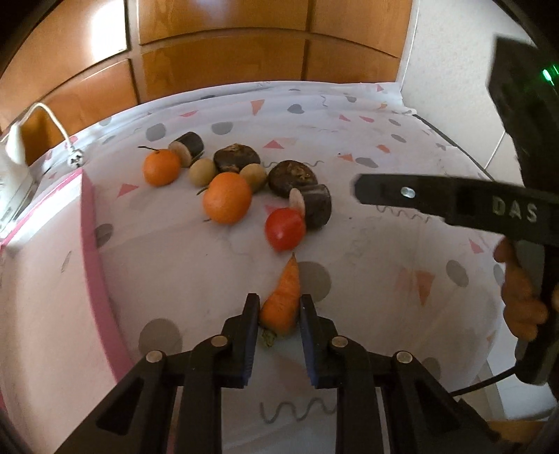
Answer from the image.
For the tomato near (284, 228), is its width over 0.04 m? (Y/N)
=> N.
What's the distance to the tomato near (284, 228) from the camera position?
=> 14.1 cm.
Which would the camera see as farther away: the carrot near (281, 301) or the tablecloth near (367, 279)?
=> The tablecloth.
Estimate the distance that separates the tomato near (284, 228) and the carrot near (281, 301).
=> 5.1 cm.
